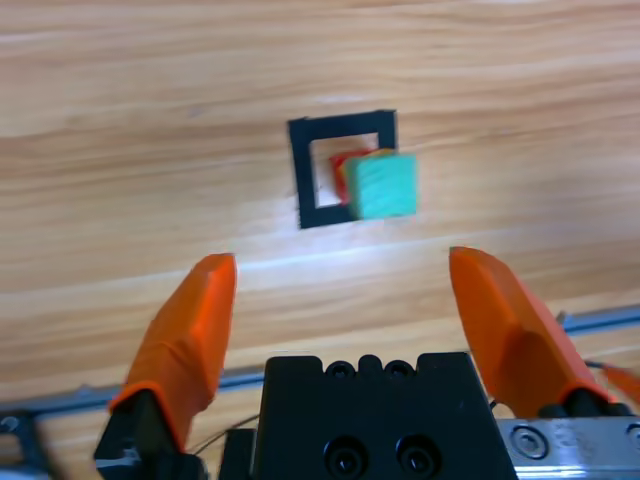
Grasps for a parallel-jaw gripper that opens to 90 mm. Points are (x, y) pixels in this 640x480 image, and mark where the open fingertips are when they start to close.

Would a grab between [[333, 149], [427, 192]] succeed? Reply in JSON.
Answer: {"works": true}

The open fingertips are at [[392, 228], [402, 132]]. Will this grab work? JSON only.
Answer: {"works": true}

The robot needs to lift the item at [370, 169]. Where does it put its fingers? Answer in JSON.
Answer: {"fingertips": [[344, 221], [408, 143]]}

